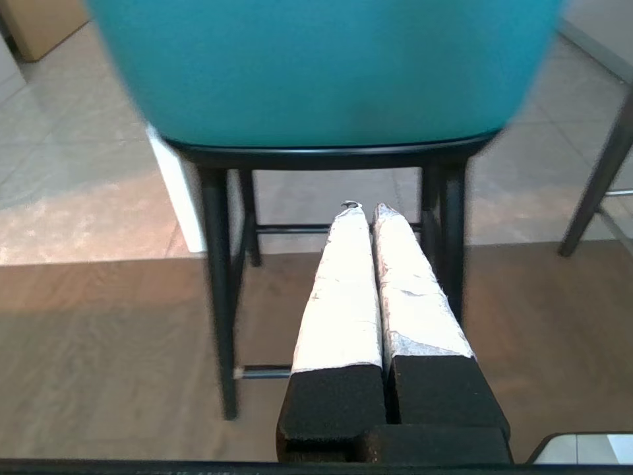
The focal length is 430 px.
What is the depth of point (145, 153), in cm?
148.0
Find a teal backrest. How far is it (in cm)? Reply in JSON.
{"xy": [252, 73], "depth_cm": 31.6}
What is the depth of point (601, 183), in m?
0.896
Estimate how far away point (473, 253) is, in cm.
107.8
